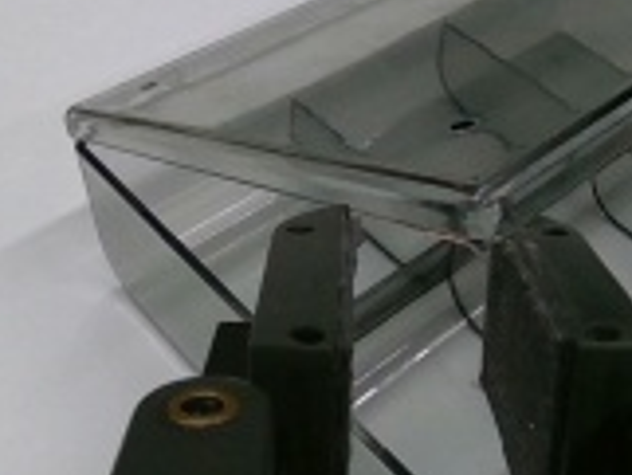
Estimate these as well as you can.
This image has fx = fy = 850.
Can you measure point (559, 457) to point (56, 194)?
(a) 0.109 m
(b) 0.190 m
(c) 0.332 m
(b) 0.190 m
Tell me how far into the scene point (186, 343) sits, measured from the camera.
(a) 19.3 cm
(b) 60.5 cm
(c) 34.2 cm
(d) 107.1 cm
(a) 19.3 cm
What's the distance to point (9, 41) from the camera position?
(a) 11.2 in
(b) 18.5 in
(a) 11.2 in
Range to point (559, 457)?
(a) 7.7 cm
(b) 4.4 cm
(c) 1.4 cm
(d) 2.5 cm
(a) 7.7 cm
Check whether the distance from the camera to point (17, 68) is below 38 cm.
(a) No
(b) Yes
(b) Yes
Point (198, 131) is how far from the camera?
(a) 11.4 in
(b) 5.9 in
(b) 5.9 in
